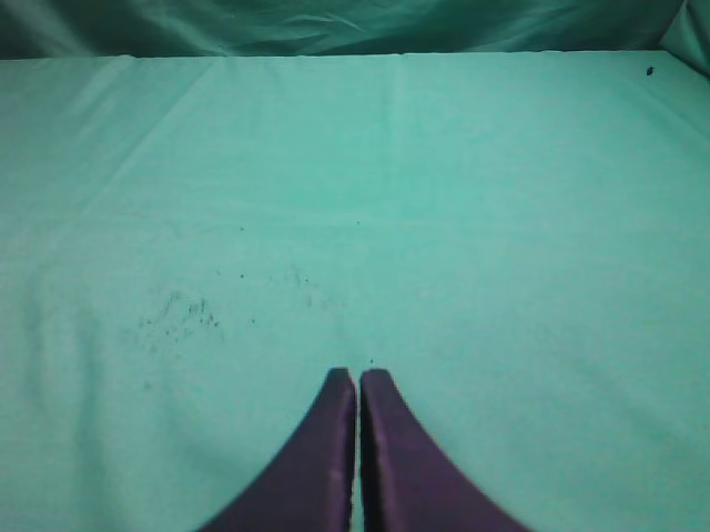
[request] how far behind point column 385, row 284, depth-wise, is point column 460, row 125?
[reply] 157 mm.
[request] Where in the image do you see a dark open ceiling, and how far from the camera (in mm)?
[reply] Not in view.
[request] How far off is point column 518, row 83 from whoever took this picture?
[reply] 558 mm.
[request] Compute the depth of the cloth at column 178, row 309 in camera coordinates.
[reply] 338 mm.
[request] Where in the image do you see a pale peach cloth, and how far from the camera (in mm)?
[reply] No pale peach cloth visible.
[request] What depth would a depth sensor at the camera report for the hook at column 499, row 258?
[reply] Not found.
